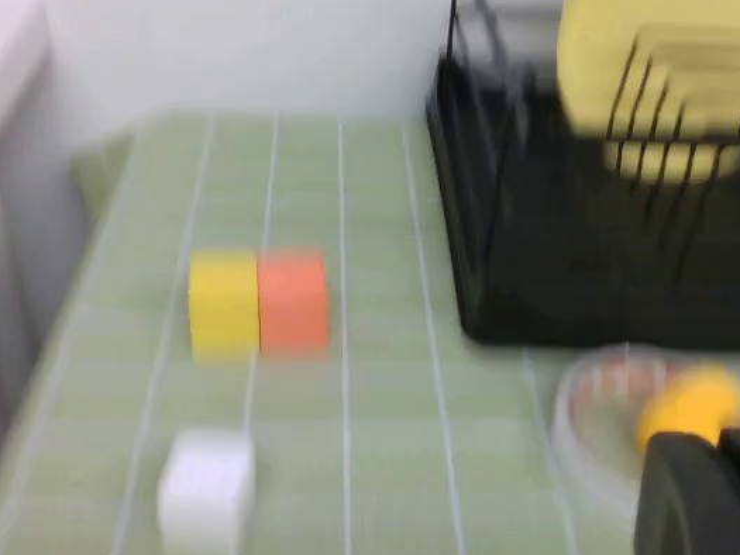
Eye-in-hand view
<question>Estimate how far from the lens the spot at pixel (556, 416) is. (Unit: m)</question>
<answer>0.435 m.</answer>
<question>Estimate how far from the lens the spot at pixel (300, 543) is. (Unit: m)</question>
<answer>0.384 m.</answer>
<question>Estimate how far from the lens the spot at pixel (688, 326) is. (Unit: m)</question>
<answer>0.491 m.</answer>
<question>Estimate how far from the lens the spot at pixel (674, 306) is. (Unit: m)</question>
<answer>0.485 m.</answer>
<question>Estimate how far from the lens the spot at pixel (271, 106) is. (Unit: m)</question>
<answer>0.717 m.</answer>
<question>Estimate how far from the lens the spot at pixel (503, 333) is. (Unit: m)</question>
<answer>0.488 m.</answer>
